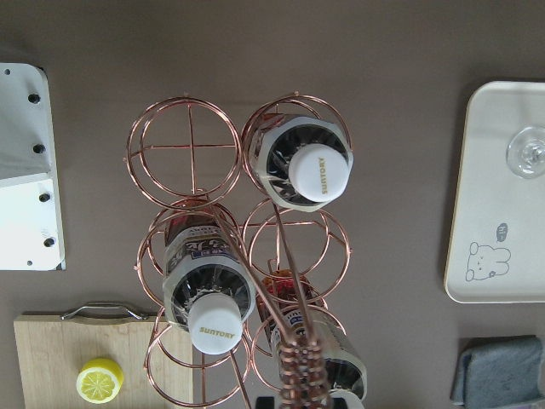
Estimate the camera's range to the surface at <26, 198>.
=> 19.2 in.
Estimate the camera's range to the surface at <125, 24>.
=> 18.3 in.
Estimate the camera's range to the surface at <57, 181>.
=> 19.8 in.
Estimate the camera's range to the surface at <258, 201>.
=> 20.7 in.
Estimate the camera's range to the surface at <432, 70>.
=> 19.6 in.
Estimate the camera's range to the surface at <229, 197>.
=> 20.6 in.
